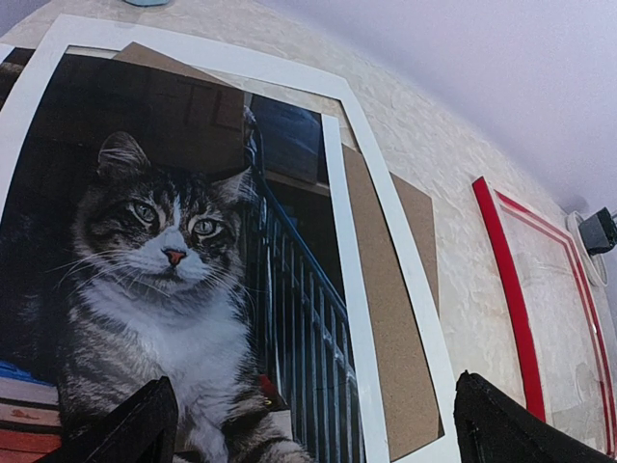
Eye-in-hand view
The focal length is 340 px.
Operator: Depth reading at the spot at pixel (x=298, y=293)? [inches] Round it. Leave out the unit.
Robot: 8
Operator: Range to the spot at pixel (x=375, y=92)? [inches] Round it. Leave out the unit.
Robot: 15
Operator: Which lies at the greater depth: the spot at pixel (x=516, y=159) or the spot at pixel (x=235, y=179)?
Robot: spot at pixel (x=516, y=159)
